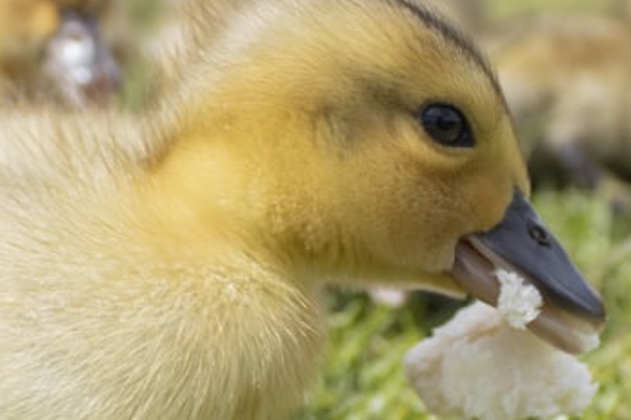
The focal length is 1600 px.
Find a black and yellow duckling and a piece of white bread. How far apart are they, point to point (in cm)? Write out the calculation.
Black and yellow duckling: at (159, 297), depth: about 20.6 cm
Piece of white bread: at (497, 364), depth: about 22.5 cm
Difference across the image: about 4.8 cm
Depth difference = 22.5 - 20.6 = 1.9 cm
Straight-line distance = sqrt(difference across the image^2 + depth difference^2) = sqrt(4.8^2 + 1.9^2) = 5.2 cm
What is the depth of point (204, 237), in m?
0.211
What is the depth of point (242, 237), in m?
0.212
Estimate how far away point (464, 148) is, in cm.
20.7
